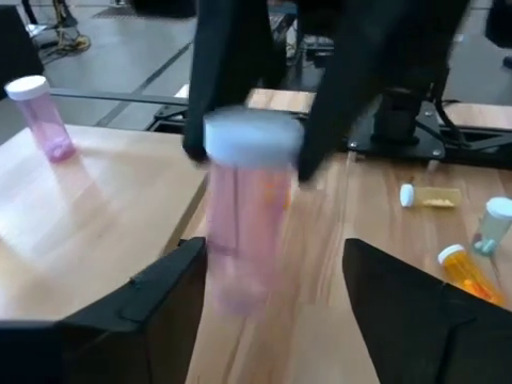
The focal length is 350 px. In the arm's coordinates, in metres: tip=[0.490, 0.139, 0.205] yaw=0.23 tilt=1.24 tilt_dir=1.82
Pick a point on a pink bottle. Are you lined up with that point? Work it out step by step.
Pink bottle: at (252, 138)
Going straight down, the gripper lands at: (286, 355)
Error right in the image ≈ -0.007 m
Error up in the image ≈ 0.010 m
Image right, in the arm's axes = (cos(yaw), sin(yaw)) = (cos(0.23), sin(0.23)) = (0.974, 0.228)
Image up, in the arm's axes = (-sin(yaw), cos(yaw)) = (-0.228, 0.974)
Move = error right * image right + error up * image up = -0.007 * (0.974, 0.228) + 0.010 * (-0.228, 0.974) = (-0.009, 0.008) m
Goal = tip + move = (0.490, 0.139) + (-0.009, 0.008) = (0.481, 0.147) m
Distance to move = sqrt((-0.009)^2 + 0.008^2) = 0.012 m
Lined up (within 0.02 m)? 0.012 < 0.02, so yes
